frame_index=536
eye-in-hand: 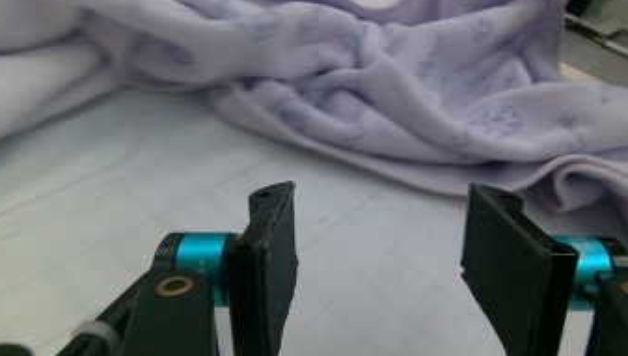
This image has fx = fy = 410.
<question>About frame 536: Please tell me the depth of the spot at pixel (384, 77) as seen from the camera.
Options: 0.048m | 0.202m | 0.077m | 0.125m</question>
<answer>0.202m</answer>
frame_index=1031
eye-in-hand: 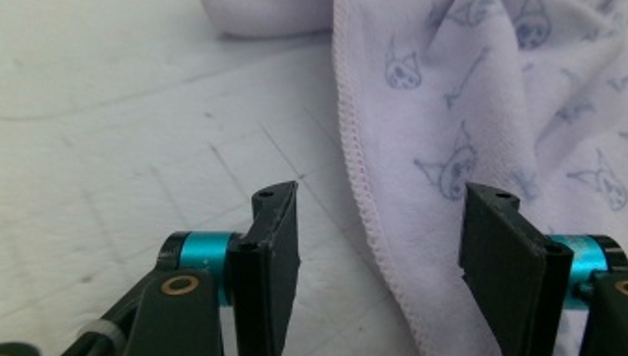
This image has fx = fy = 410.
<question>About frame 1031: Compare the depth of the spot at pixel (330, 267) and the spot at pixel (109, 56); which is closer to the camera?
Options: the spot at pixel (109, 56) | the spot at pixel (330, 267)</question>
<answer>the spot at pixel (330, 267)</answer>
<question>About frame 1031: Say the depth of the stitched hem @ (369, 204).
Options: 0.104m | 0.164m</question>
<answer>0.104m</answer>
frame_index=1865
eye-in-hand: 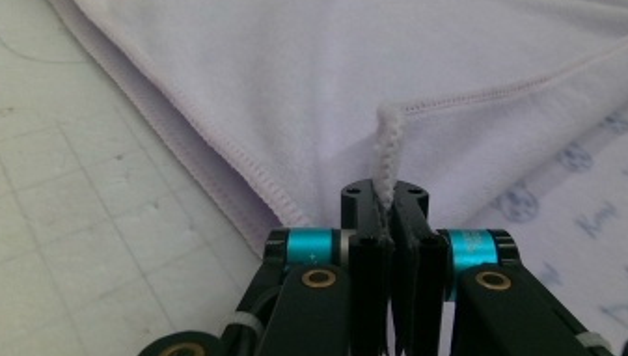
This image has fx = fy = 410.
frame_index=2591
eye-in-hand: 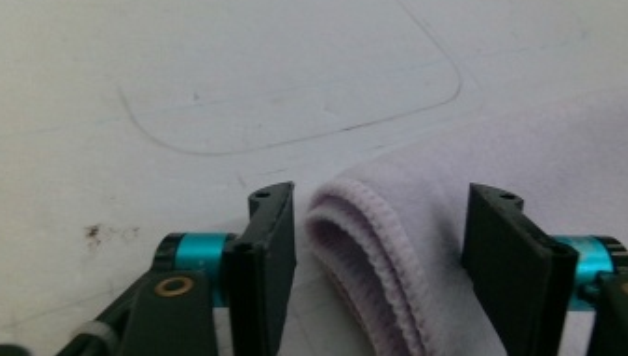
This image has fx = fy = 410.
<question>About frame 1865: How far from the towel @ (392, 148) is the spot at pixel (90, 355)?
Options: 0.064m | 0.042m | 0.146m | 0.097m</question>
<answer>0.097m</answer>
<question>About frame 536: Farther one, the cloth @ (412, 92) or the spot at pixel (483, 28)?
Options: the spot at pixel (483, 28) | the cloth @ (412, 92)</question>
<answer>the spot at pixel (483, 28)</answer>
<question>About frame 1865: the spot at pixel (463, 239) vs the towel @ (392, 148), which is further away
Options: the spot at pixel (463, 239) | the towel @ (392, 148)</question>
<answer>the towel @ (392, 148)</answer>
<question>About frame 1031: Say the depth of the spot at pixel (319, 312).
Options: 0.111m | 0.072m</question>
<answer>0.111m</answer>
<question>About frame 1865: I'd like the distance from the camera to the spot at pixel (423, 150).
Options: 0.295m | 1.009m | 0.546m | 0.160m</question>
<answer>0.160m</answer>
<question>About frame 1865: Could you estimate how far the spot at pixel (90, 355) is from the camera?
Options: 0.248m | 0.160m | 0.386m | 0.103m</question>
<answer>0.103m</answer>
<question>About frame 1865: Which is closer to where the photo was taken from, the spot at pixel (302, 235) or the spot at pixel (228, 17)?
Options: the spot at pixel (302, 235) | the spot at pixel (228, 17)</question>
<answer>the spot at pixel (302, 235)</answer>
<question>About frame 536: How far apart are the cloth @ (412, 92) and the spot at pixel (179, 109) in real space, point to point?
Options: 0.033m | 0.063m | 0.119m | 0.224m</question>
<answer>0.119m</answer>
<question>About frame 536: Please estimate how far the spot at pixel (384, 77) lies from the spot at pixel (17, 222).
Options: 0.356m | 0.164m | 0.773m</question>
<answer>0.164m</answer>
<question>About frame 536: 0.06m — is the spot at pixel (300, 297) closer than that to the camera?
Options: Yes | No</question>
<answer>No</answer>
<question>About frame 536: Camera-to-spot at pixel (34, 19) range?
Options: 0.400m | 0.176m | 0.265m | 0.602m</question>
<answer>0.176m</answer>
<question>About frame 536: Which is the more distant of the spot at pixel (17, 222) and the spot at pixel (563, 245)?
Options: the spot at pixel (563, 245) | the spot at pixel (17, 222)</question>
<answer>the spot at pixel (17, 222)</answer>
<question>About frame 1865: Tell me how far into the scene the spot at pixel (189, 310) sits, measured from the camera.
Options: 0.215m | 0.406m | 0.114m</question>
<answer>0.114m</answer>
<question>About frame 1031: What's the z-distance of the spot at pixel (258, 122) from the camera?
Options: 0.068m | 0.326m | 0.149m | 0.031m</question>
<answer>0.149m</answer>
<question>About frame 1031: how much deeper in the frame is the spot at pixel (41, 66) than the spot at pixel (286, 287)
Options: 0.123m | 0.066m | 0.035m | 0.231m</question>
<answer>0.066m</answer>
